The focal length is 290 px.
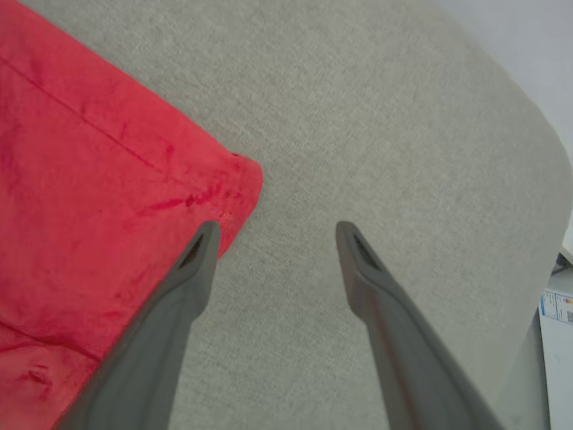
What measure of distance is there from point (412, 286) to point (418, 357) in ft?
0.594

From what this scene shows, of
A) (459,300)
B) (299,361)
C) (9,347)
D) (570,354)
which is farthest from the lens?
(570,354)

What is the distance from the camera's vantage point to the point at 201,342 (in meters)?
0.181

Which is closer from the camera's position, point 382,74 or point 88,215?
point 88,215

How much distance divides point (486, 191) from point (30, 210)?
0.328 metres

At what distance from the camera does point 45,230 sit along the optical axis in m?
0.151

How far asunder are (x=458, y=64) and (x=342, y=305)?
225 millimetres

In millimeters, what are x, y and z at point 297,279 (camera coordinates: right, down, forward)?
(7, 43, 198)

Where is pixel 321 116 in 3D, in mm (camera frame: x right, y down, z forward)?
(24, -69, 203)

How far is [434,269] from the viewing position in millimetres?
237

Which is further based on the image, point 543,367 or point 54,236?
point 543,367

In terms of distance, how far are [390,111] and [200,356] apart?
0.217 meters

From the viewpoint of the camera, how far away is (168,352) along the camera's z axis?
2.58 inches

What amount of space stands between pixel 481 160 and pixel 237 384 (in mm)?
262

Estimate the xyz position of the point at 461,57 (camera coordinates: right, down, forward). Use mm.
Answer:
(152, -138, 256)

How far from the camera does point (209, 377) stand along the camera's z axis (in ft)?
0.604

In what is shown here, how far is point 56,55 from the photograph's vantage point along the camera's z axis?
14.8 centimetres

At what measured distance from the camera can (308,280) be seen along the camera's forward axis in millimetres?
201

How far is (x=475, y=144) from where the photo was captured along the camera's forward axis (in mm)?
253

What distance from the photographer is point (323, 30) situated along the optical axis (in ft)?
0.678

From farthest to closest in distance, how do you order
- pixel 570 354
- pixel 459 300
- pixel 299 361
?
pixel 570 354
pixel 459 300
pixel 299 361

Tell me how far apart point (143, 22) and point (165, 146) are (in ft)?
0.253

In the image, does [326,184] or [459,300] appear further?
[459,300]
